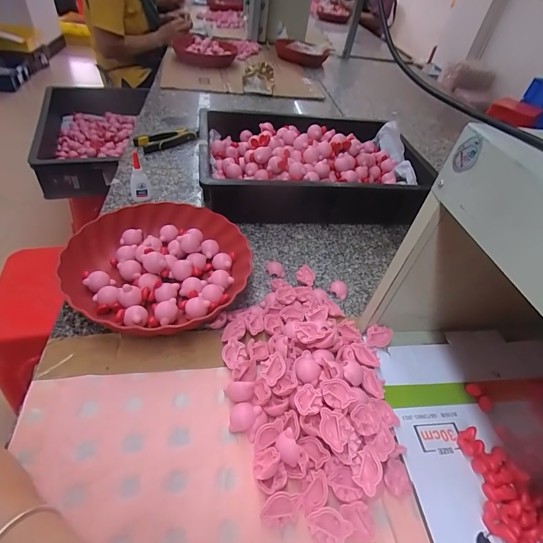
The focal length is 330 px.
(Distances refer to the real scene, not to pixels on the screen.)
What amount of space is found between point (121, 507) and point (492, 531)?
1.070 ft

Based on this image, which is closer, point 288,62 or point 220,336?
point 220,336

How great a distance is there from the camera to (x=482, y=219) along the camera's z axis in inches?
9.92

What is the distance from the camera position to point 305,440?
1.096 ft

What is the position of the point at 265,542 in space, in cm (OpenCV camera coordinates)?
(-0.5, 22.9, 28.2)

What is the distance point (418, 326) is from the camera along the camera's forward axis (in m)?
0.44

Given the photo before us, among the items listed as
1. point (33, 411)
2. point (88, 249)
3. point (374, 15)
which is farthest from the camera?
point (374, 15)

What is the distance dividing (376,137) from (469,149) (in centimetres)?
53.8

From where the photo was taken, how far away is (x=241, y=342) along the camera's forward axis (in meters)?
0.40

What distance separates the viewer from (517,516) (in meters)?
0.30

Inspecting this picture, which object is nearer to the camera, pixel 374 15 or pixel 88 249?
pixel 88 249

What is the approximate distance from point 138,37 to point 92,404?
130.1 cm

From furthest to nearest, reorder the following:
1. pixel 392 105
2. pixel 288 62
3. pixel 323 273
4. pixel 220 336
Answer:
pixel 288 62
pixel 392 105
pixel 323 273
pixel 220 336

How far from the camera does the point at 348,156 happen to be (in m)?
0.62

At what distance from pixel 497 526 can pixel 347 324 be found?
234 mm

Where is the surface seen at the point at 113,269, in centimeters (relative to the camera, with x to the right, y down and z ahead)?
(-22.4, -0.2, 47.6)

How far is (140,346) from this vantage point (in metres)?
0.40

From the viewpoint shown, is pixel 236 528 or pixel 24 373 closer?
pixel 236 528

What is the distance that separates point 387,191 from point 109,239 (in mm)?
455

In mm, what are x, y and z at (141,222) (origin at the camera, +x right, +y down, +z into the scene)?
(-204, -77, 525)

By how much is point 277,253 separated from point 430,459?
34.3 centimetres

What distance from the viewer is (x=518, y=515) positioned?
0.30 meters

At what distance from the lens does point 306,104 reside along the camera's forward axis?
3.529ft
